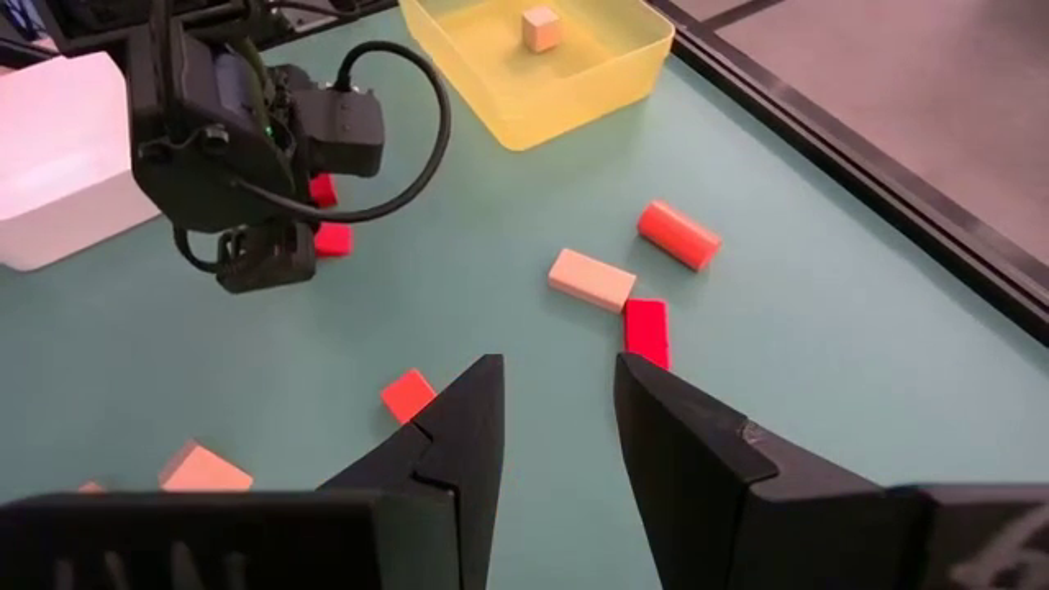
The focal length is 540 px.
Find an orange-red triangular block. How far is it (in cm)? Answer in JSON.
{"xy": [405, 395], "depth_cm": 35.8}
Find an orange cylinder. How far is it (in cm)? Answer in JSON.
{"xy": [667, 228], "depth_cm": 41.8}
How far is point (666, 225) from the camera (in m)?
0.42
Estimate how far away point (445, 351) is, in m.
0.39
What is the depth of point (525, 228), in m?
0.45
